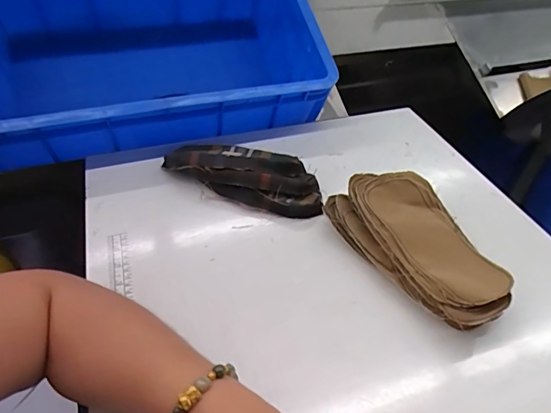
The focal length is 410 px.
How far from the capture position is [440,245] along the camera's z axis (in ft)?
1.438

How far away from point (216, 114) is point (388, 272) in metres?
0.331

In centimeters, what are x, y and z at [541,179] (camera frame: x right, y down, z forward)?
(73.9, -7.5, 116.0)

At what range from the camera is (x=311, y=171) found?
55.1cm

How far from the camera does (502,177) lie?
4.071ft

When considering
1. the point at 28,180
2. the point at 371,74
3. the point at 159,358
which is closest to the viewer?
the point at 159,358

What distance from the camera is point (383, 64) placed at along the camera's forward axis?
1.690m

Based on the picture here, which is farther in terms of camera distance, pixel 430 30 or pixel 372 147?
pixel 430 30

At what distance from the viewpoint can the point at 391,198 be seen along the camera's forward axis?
19.42 inches

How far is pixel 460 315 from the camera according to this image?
38.1 centimetres

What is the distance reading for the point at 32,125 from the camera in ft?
1.722

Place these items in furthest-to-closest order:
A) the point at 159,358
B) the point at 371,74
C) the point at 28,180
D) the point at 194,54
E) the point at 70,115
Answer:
the point at 371,74 → the point at 194,54 → the point at 28,180 → the point at 70,115 → the point at 159,358

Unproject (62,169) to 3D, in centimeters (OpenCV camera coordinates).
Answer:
(-31.4, -5.4, 60.5)

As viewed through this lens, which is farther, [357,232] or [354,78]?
[354,78]

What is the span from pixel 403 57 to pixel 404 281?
1481 mm

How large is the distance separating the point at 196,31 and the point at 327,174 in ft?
1.535

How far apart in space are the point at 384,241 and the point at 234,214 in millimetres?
181

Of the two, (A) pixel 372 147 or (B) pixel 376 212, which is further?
(A) pixel 372 147

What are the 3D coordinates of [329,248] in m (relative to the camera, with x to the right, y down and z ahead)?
(0.063, 0.049, 0.480)

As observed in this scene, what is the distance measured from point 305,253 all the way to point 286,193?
8.2 centimetres

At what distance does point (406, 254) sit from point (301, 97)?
304 millimetres

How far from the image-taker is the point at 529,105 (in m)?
1.162

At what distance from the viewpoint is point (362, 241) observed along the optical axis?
0.462 metres
